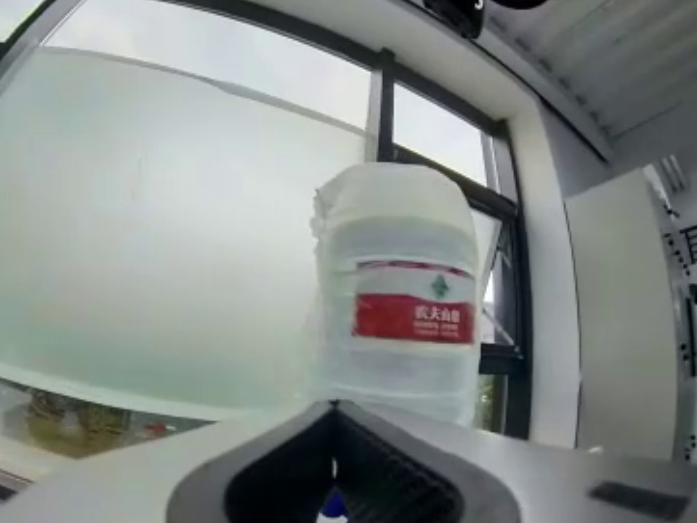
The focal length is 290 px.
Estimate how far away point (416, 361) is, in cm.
33.0
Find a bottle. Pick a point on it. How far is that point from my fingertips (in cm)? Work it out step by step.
Where the fingertips would meet: at (356, 394), depth ≈ 11.0 cm
Bottle: at (396, 290), depth ≈ 35.3 cm
Forward = object depth - fingertip depth = 35.3 - 11.0 = 24.3 cm
Right of the fingertips ≈ 6.6 cm
Down from the fingertips ≈ -1.6 cm
Total distance = √(forward² + right² + down²) = √(24.3² + 6.6² + (-1.6)²) = 25.2 cm
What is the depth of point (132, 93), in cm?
90.3
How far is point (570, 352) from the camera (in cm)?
106.1
